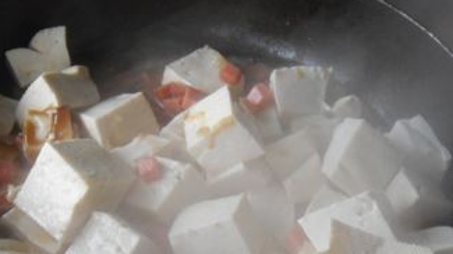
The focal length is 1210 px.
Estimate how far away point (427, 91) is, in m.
0.610
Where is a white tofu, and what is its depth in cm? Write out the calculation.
Pixel: (73, 186)
Edge pixels: (21, 210), (121, 161)
Span in pixels = √((121 − 21)² + (210 − 161)²) = 111 px
Real span ≈ 5.1 cm
Distance = focal length × real span / span in pixels = 1210 × 5.1 / 111 = 55.6 cm
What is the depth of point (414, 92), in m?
0.620
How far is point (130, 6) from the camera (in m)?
0.659
